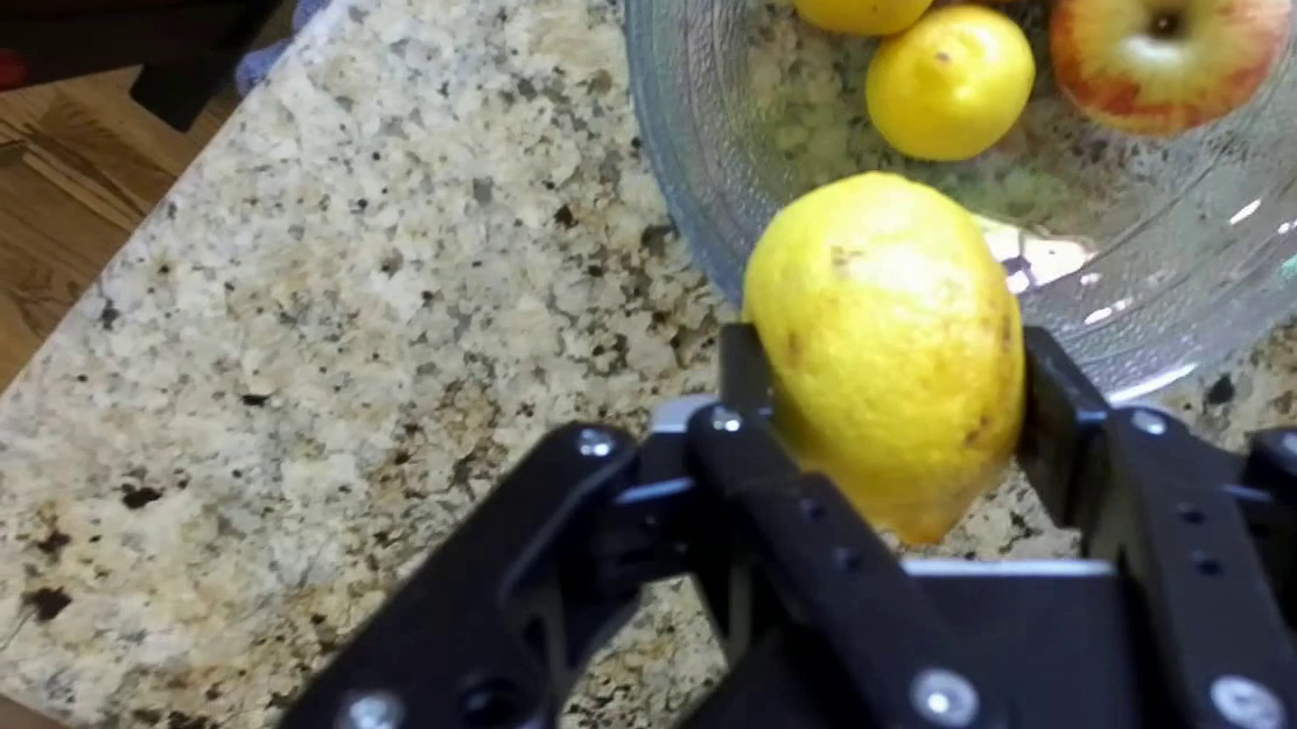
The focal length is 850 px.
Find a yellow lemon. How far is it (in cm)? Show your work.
Position in the image: (953, 68)
Opposite edges: (877, 129), (1025, 40)
Span in the image = √((1025 - 877)² + (129 - 40)²) = 173 px
Physical span ≈ 6.2 cm
Depth = focal length × physical span / span in the image = 850 × 6.2 / 173 = 30.5 cm
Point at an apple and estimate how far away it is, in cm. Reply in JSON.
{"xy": [1171, 21], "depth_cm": 30.2}
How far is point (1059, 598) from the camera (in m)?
0.092
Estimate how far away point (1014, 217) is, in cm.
40.5
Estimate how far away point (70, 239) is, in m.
1.272
